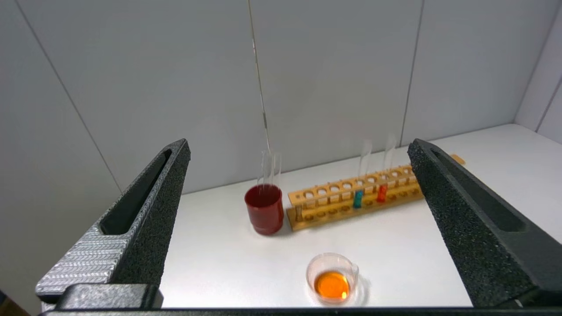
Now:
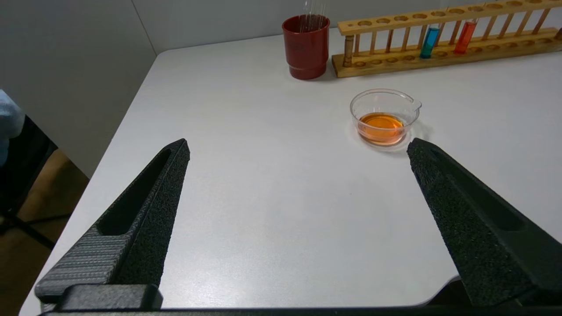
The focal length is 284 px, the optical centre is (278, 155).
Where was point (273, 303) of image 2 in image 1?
out of view
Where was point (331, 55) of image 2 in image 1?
[285, 210]
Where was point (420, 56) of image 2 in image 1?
[353, 206]
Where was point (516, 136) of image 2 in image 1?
[428, 283]
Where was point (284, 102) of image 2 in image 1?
[253, 263]
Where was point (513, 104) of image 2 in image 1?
[422, 250]
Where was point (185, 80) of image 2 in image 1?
hidden
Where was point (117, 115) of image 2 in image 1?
hidden
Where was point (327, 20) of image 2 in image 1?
[279, 189]
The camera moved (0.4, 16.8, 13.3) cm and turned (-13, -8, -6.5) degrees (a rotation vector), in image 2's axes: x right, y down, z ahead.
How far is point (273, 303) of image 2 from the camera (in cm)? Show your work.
In image 1: out of view, so can't triangulate
Depth by eye: about 26.1 cm
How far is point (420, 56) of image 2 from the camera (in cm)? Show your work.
In image 1: (353, 206)
Lens distortion: small
Without the rotation = (353, 206) rotated by (13, 8, 6.5) degrees = (393, 153)
Disparity in y = 153 - 56 = 97 px
Pixels from centre = 153 - 155 = -2 px
Depth = (focal length * move down - pixels from centre * move ahead) / disparity = (284 * 16.8 - (-2) * 13.3) / 97 = (4771.2 - (-26.6)) / 97 = 4797.8 / 97 = 49.5 cm
